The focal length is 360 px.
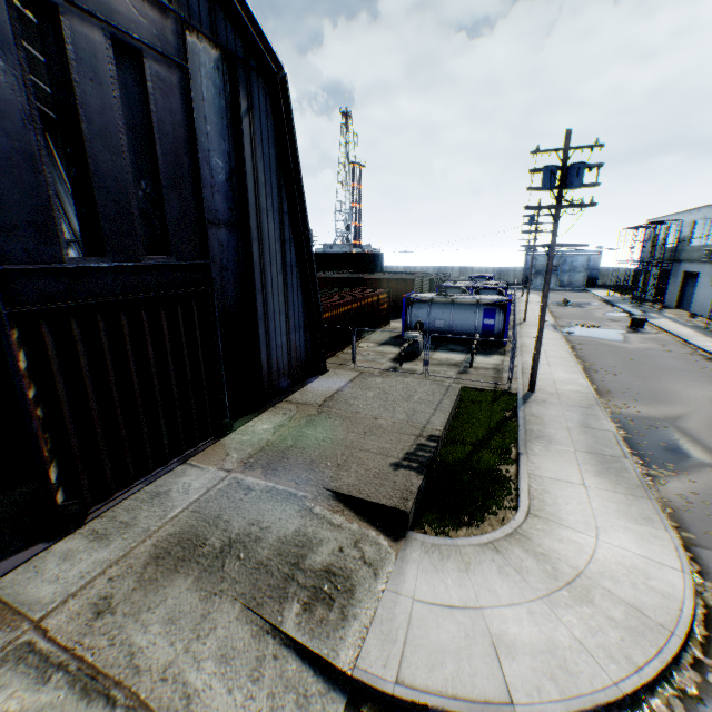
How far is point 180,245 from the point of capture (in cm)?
880

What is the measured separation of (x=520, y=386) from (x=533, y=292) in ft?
156

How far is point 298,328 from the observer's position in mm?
14508

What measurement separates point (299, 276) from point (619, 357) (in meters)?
19.3

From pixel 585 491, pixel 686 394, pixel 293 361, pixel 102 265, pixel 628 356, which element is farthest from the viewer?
pixel 628 356

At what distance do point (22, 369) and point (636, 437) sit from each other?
53.8 ft

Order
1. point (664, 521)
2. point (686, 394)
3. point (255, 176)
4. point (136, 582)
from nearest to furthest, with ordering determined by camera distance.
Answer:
1. point (136, 582)
2. point (664, 521)
3. point (255, 176)
4. point (686, 394)

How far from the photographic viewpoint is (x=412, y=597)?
244 inches

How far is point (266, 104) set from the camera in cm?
1136

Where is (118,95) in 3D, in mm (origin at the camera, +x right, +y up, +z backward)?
(-4746, 5213, -7113)

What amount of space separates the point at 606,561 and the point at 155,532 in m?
8.84

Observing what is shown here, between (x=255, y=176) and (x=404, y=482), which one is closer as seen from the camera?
(x=404, y=482)

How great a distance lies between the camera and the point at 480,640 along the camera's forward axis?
5504 millimetres

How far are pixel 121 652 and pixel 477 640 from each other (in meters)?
5.15

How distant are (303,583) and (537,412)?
10774 mm

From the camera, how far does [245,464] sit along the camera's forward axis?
9.27 metres

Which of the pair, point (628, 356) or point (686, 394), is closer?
point (686, 394)

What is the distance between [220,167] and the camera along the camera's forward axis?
990cm

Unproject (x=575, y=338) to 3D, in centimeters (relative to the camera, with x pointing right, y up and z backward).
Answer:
(1588, 125, -2573)

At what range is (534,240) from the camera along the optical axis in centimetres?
2947

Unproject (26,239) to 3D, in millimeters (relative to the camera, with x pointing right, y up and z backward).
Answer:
(-5574, 1964, -6016)

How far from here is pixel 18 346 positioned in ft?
19.9

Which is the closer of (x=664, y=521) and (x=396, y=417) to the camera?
(x=664, y=521)
